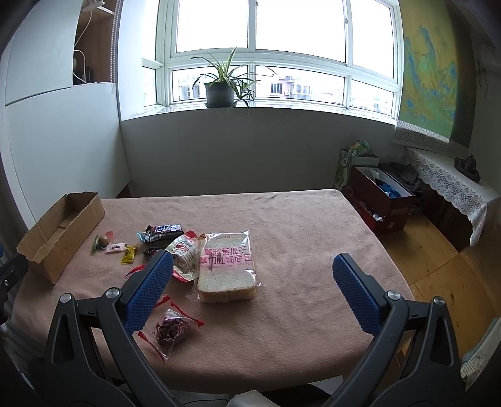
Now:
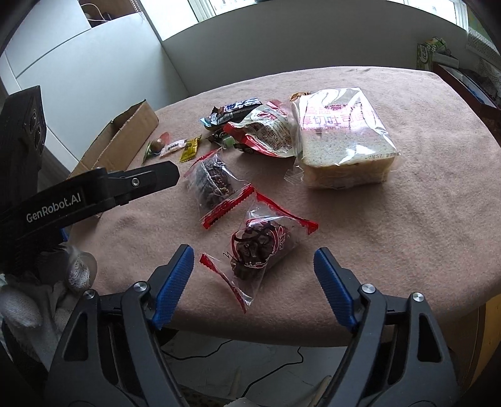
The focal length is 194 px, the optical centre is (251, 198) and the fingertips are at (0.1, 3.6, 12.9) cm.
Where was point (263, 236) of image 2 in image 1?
[172, 326]
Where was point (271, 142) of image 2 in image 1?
[182, 268]
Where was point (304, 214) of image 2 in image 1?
[198, 316]
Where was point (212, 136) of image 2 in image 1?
[145, 251]
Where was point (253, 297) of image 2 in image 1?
[168, 356]
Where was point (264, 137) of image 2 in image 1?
[178, 264]
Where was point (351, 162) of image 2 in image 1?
[225, 290]
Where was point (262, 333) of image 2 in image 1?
[176, 376]
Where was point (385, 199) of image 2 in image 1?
[250, 309]
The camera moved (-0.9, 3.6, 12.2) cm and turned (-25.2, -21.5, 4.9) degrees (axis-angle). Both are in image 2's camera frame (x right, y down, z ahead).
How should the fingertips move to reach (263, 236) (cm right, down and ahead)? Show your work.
Match in image 1: (172, 326)
Lens distortion: too large to triangulate
Estimated depth: about 11.8 cm
Right of the camera = (x - centre x) * depth / focal length = (263 - 251) * 11.8 / 194 = 0.7 cm
Down from the camera = (y - centre y) * depth / focal length = (236 - 198) * 11.8 / 194 = 2.3 cm
From the fingertips = (right, down, depth) - fingertips = (0.7, 2.3, 11.8) - (0.1, 3.6, 12.9) = (0.6, -1.3, -1.1) cm
Would closing now pinch that exact spot? maybe
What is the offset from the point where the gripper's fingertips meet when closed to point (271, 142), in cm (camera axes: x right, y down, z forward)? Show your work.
Match in image 1: (182, 268)
Lens distortion: too large to triangulate
Estimated depth: about 18.2 cm
Right of the camera: about 2.0 cm
Down from the camera: about -5.4 cm
From the fingertips = (right, down, depth) - fingertips = (2.0, -5.4, 18.2) - (0.1, 3.6, 12.9) = (1.9, -9.0, 5.3) cm
Would closing now pinch that exact spot? no
